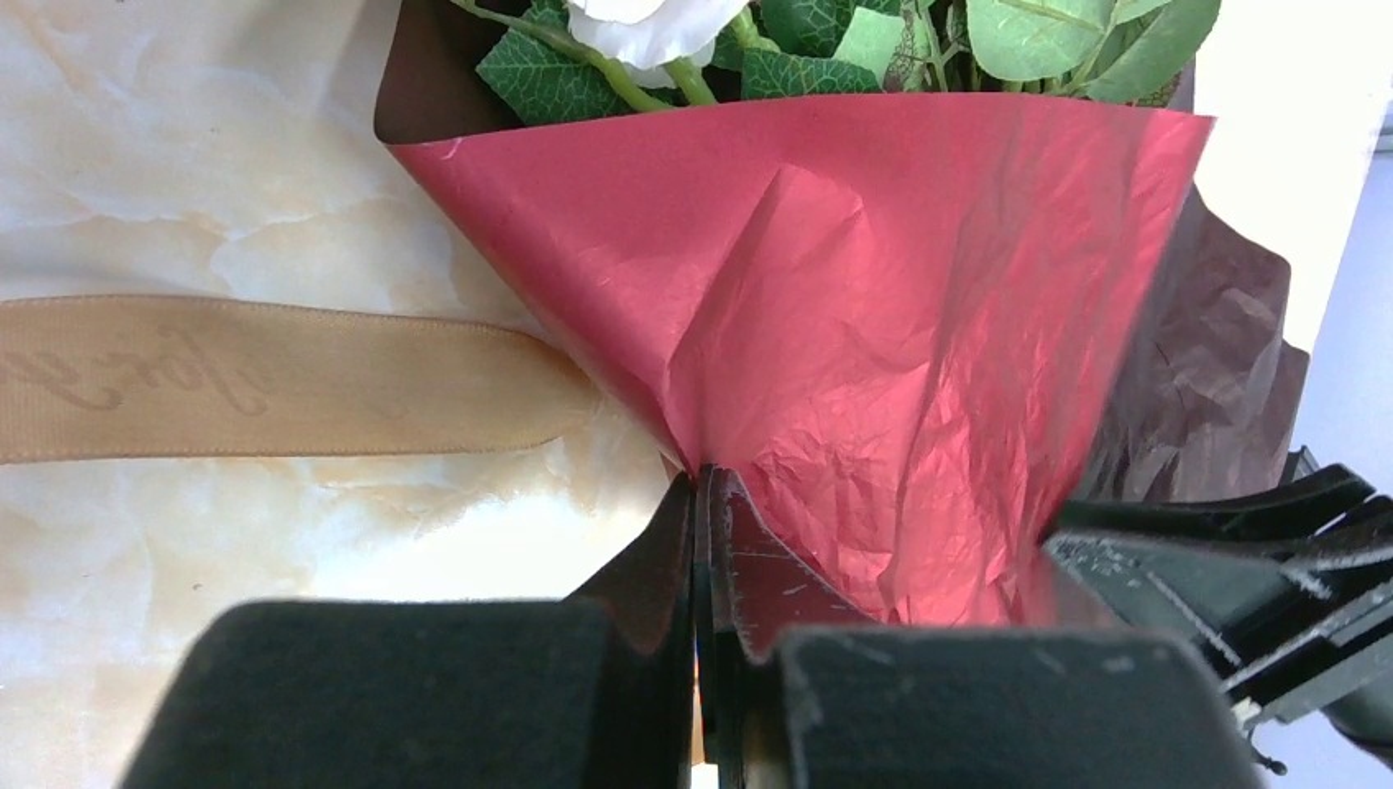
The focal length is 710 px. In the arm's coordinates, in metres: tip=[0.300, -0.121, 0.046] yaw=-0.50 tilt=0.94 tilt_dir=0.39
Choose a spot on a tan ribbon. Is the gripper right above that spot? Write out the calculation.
Tan ribbon: pixel (142, 377)
Going straight down, the gripper lands at: (621, 454)
Error right in the picture ≈ -0.090 m
Error up in the picture ≈ 0.029 m
Picture right, in the arm's axes = (cos(yaw), sin(yaw)) = (cos(-0.50), sin(-0.50)) = (0.878, -0.479)
Picture up, in the arm's axes = (-sin(yaw), cos(yaw)) = (0.479, 0.878)
Move = error right × picture right + error up × picture up = -0.090 × (0.878, -0.479) + 0.029 × (0.479, 0.878) = (-0.065, 0.069) m
New position = tip + move = (0.300, -0.121) + (-0.065, 0.069) = (0.235, -0.052) m
Length of the move = √((-0.065)² + 0.069²) = 0.095 m
Lined up (within 0.02 m)? 0.095 ≥ 0.02, so no
